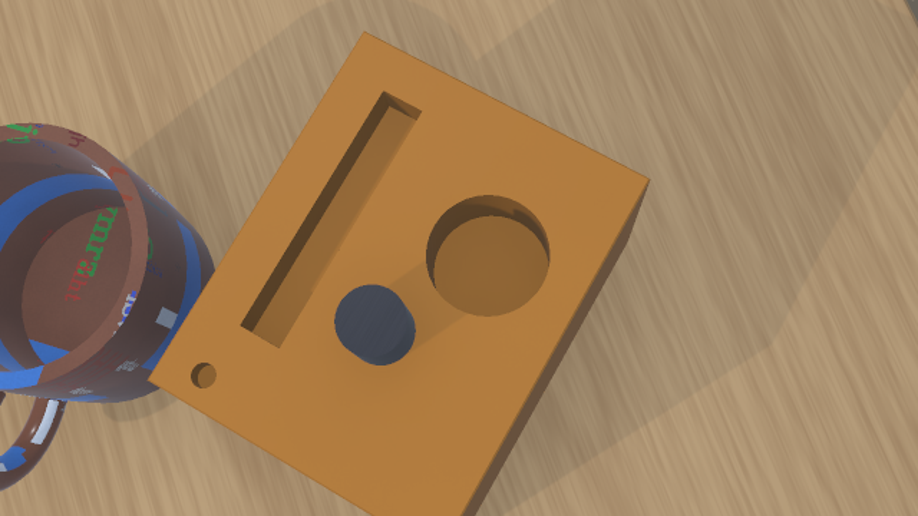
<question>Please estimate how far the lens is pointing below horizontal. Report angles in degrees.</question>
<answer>77</answer>
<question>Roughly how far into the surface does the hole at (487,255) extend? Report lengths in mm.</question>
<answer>23</answer>
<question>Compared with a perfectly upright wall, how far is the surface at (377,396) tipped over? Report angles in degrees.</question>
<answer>90</answer>
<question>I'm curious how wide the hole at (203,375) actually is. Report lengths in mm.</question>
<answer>7</answer>
